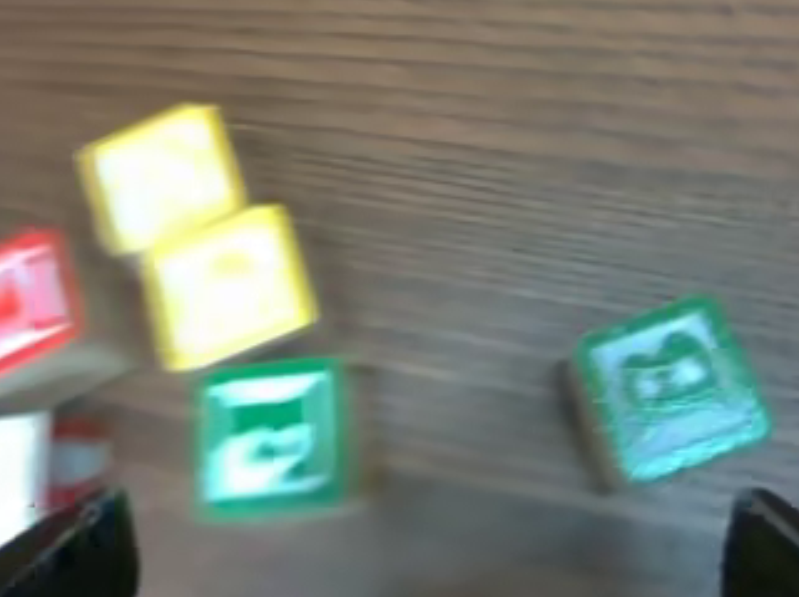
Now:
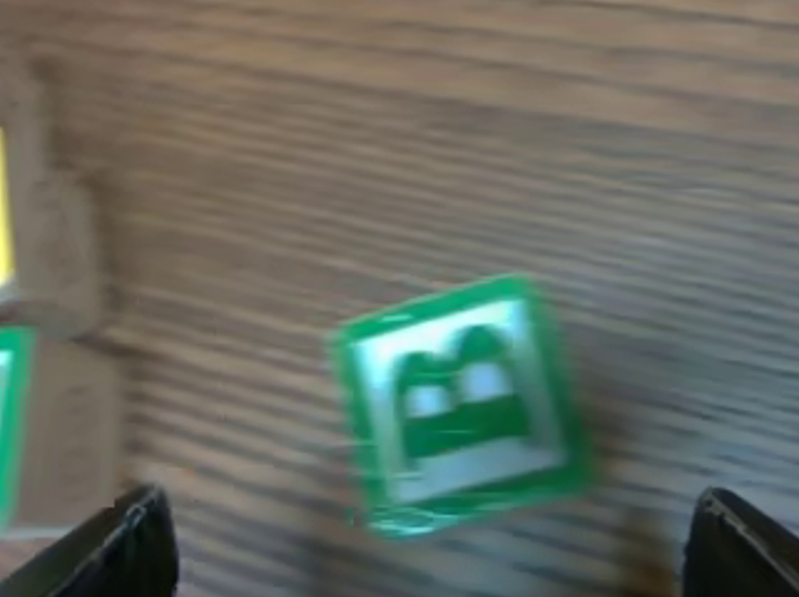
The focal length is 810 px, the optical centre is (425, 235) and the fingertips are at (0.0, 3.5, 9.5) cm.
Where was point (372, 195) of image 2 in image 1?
[540, 238]
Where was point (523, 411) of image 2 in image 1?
[717, 391]
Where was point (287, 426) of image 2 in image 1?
[499, 419]
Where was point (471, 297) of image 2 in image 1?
[670, 312]
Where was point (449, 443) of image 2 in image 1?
[665, 416]
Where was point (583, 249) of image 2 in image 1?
[708, 272]
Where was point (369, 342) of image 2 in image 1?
[599, 348]
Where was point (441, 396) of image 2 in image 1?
[657, 384]
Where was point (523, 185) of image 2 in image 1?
[656, 225]
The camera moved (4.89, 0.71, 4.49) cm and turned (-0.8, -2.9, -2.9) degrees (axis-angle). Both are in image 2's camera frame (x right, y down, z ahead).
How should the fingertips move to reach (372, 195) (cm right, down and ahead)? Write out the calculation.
Same point in image 1: (540, 238)
Lens distortion: small
Corrected for the turn = (540, 238) rotated by (0.8, 2.9, 2.9) degrees = (582, 234)
Disparity in x = 582 - 372 = 210 px
Pixels from centre = 582 - 425 = 157 px
Depth = (focal length × move right - pixels from centre × move ahead) / disparity = (810 × 4.89 - 157 × 4.49) / 210 = (3960.9 - 704.93) / 210 = 3255.97 / 210 = 15.5 cm
Right of the camera = (x - centre x) × depth / focal length = (372 - 425) × 15.5 / 810 = -1.0 cm
Down from the camera = (y - centre y) × depth / focal length = (195 - 235) × 15.5 / 810 = -0.8 cm
From the fingertips = (right, down, depth) - fingertips = (-1.0, -0.8, 15.5) - (0.0, 3.5, 9.5) = (-1.0, -4.3, 6.0) cm
Between the fingers? no
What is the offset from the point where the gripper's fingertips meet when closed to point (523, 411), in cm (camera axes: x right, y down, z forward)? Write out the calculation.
Same point in image 1: (717, 391)
Lens distortion: small
Corrected for the turn = (717, 391) rotated by (0.8, 2.9, 2.9) degrees = (755, 398)
Disparity in x = 755 - 523 = 232 px
Pixels from centre = 755 - 425 = 330 px
Depth = (focal length × move right - pixels from centre × move ahead) / disparity = (810 × 4.89 - 330 × 4.49) / 232 = (3960.9 - 1481.7) / 232 = 2479.2 / 232 = 10.7 cm
Right of the camera = (x - centre x) × depth / focal length = (523 - 425) × 10.7 / 810 = 1.3 cm
Down from the camera = (y - centre y) × depth / focal length = (411 - 235) × 10.7 / 810 = 2.3 cm
From the fingertips = (right, down, depth) - fingertips = (1.3, 2.3, 10.7) - (0.0, 3.5, 9.5) = (1.3, -1.2, 1.2) cm
Between the fingers? no
